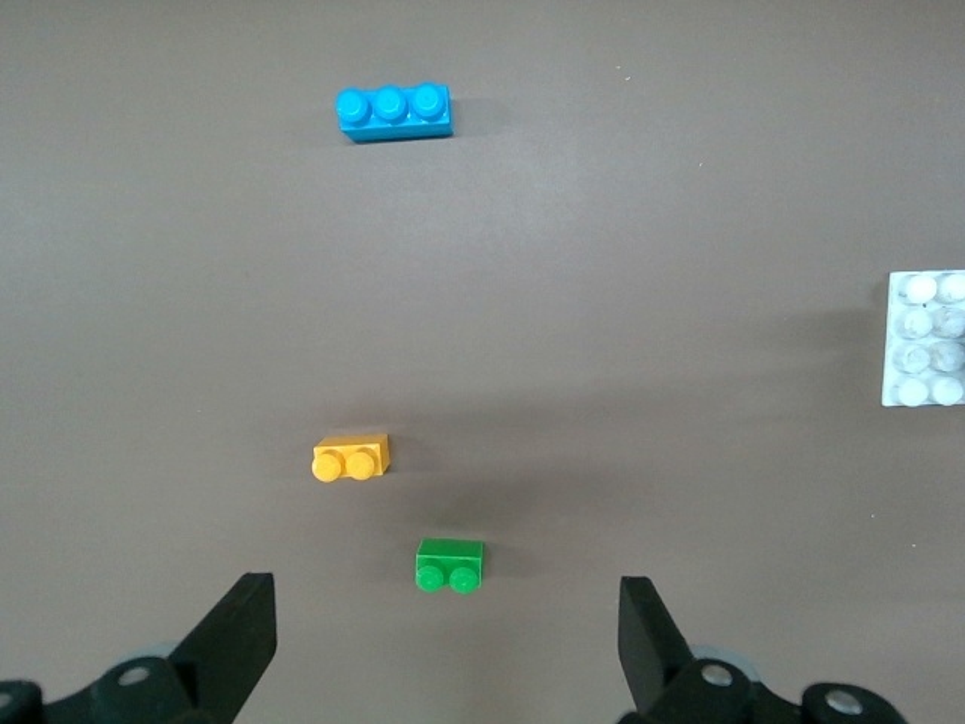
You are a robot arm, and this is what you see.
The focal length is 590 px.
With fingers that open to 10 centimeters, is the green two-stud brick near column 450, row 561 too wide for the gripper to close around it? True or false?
False
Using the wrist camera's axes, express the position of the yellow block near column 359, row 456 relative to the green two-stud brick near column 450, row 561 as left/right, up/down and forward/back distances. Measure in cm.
Left: 8.0 centimeters, up: 10.4 centimeters, back: 2.5 centimeters
